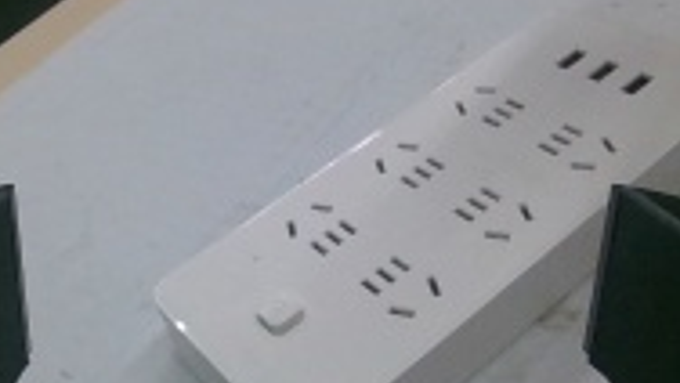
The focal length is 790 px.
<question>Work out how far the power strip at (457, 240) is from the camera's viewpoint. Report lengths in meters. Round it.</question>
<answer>0.26 meters</answer>
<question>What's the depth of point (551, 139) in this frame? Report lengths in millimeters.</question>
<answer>288 millimeters</answer>
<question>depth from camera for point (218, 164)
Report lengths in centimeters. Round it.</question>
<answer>35 centimeters</answer>
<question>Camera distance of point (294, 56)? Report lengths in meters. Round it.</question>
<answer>0.41 meters</answer>
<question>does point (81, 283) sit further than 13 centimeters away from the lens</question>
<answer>yes</answer>
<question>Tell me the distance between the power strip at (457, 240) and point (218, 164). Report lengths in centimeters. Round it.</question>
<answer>14 centimeters</answer>
